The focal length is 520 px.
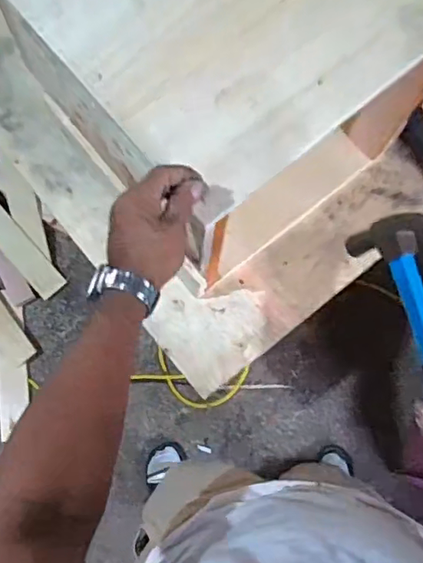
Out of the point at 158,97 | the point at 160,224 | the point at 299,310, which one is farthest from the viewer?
the point at 299,310

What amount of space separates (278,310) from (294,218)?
0.17 meters

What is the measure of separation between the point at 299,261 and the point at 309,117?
0.34 m

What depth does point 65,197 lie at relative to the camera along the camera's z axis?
951 mm

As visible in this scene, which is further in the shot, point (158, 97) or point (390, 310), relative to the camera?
point (390, 310)

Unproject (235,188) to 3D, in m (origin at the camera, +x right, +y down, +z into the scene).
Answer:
(0.023, -0.095, 0.573)

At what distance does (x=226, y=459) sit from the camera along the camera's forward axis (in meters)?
1.32

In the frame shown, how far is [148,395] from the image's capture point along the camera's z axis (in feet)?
4.38

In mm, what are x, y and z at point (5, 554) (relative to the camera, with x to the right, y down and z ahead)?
(-119, 158, 278)

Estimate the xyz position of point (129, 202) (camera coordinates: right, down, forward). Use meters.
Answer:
(-0.074, -0.068, 0.470)

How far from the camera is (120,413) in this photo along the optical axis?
407 millimetres

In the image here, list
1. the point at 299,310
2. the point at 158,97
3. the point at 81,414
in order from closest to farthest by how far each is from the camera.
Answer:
the point at 81,414 < the point at 158,97 < the point at 299,310

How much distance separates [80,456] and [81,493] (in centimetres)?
2.6

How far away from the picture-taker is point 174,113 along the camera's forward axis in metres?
0.61

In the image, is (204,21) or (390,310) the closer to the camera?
(204,21)

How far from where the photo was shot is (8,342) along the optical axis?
137.6cm

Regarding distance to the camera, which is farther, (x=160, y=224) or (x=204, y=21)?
(x=204, y=21)

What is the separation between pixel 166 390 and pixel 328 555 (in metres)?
1.03

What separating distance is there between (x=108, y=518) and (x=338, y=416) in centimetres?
64.1

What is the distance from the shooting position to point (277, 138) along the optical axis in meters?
0.60

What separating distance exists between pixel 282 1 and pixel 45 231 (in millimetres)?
956

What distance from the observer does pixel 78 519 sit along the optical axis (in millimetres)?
335

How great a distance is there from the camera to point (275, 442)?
1.33m
